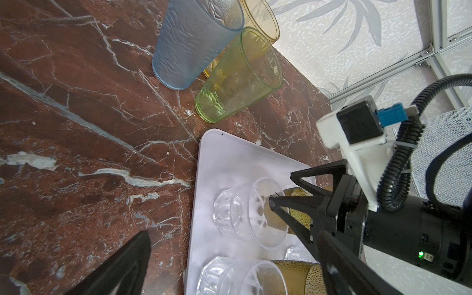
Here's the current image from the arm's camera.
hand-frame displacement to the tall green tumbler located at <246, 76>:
right: 1.5 cm / up: 6.9 cm / forward: 15.2 cm
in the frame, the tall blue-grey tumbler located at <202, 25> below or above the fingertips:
above
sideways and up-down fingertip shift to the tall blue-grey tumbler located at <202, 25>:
left: 3.4 cm / up: 11.6 cm
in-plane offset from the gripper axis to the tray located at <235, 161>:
right: 0.1 cm / down: 8.0 cm
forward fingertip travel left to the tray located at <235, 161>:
21.1 cm
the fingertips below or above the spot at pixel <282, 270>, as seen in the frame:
above
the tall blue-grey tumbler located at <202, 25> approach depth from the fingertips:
14.8 cm
